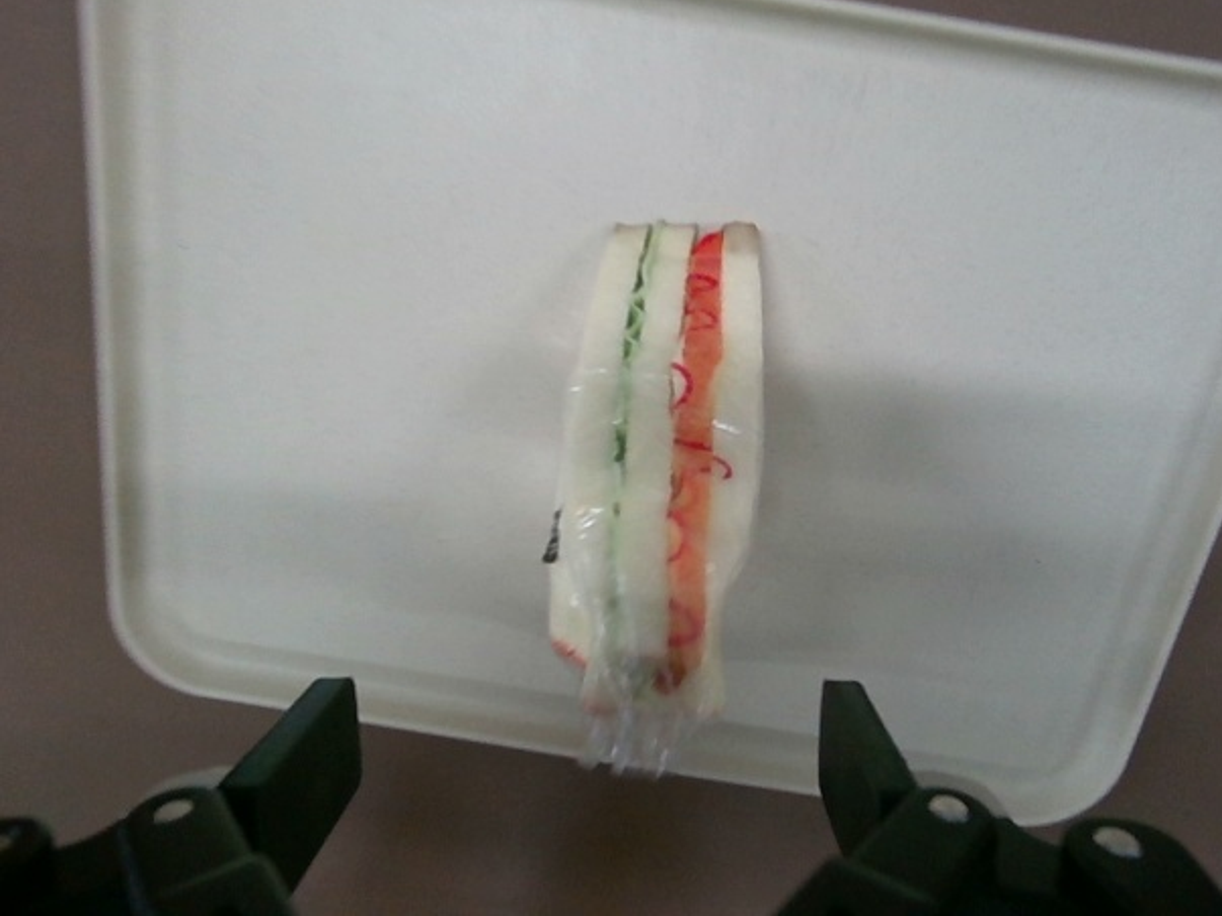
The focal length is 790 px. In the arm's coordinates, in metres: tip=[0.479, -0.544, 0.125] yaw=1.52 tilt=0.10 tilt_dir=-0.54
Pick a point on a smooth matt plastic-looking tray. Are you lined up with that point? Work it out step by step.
Smooth matt plastic-looking tray: pixel (304, 349)
Where the gripper would land: (611, 612)
Gap right in the picture ≈ -0.113 m
Gap up in the picture ≈ 0.055 m
Picture right, in the arm's axes = (cos(yaw), sin(yaw)) = (cos(1.52), sin(1.52)) = (0.051, 0.999)
Picture up, in the arm's axes = (-sin(yaw), cos(yaw)) = (-0.999, 0.051)
Move = gap right * picture right + gap up * picture up = -0.113 * (0.051, 0.999) + 0.055 * (-0.999, 0.051) = (-0.061, -0.110) m
New position = tip + move = (0.479, -0.544) + (-0.061, -0.110) = (0.418, -0.654) m
Distance to move = sqrt((-0.061)^2 + (-0.110)^2) = 0.126 m
Lined up (within 0.02 m)? 0.126 >= 0.02, so no
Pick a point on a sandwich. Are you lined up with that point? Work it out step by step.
Sandwich: pixel (661, 511)
Where the gripper would land: (611, 612)
Gap right in the picture ≈ 0.012 m
Gap up in the picture ≈ 0.024 m
Picture right, in the arm's axes = (cos(yaw), sin(yaw)) = (cos(1.52), sin(1.52)) = (0.051, 0.999)
Picture up, in the arm's axes = (-sin(yaw), cos(yaw)) = (-0.999, 0.051)
Move = gap right * picture right + gap up * picture up = 0.012 * (0.051, 0.999) + 0.024 * (-0.999, 0.051) = (-0.023, 0.013) m
New position = tip + move = (0.479, -0.544) + (-0.023, 0.013) = (0.456, -0.531) m
Distance to move = sqrt((-0.023)^2 + 0.013^2) = 0.026 m
Lined up (within 0.02 m)? 0.026 >= 0.02, so no
